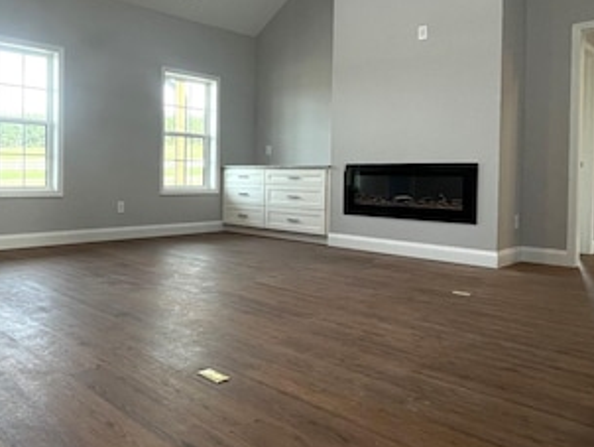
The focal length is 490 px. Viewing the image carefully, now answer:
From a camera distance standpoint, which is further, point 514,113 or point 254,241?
point 254,241

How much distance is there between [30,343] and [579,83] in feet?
15.8

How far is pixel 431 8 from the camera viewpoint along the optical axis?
4674 millimetres

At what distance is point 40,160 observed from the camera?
4776mm

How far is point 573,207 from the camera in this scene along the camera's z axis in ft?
15.8

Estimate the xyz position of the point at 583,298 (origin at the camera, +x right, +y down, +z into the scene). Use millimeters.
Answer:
(1745, 447, 3608)

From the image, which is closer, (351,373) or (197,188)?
(351,373)

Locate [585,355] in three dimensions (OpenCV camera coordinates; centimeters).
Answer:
(118, 55, 245)

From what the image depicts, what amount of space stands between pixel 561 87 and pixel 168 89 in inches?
165

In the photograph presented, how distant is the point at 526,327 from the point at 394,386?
1.19 meters

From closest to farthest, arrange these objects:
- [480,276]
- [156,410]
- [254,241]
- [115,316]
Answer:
[156,410] → [115,316] → [480,276] → [254,241]

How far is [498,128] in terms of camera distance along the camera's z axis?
448 centimetres

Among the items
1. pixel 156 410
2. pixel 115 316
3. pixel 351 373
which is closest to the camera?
pixel 156 410

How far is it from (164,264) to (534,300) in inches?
105

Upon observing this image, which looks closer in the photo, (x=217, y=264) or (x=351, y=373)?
(x=351, y=373)

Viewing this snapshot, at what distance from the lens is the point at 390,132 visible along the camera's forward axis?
16.4ft

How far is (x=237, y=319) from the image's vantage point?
8.63 feet

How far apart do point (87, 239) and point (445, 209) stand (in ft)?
12.2

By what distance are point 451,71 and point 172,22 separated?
3422 millimetres

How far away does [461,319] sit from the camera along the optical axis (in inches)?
114

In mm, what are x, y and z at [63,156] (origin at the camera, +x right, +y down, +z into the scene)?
(-2582, -732, 4882)

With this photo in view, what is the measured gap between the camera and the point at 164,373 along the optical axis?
1.87 meters

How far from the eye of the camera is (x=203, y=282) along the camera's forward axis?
3482 mm
